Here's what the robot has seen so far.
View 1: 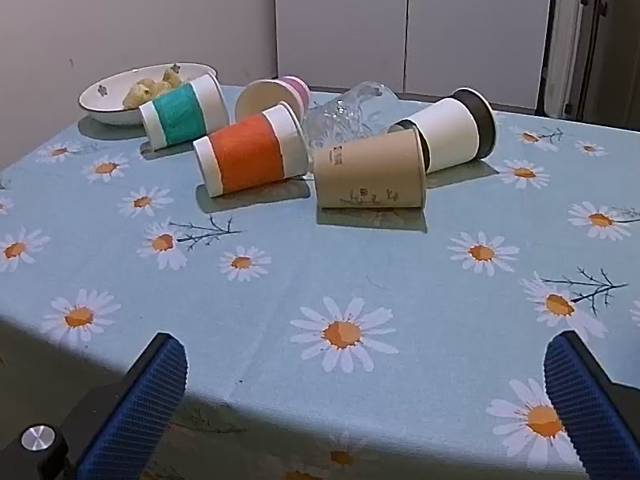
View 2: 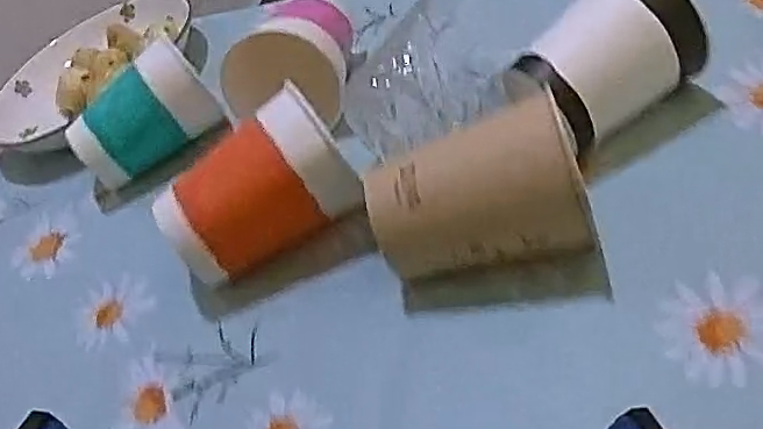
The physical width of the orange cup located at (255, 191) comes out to 8.9 centimeters.
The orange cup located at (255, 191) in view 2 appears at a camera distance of 32.7 centimeters.
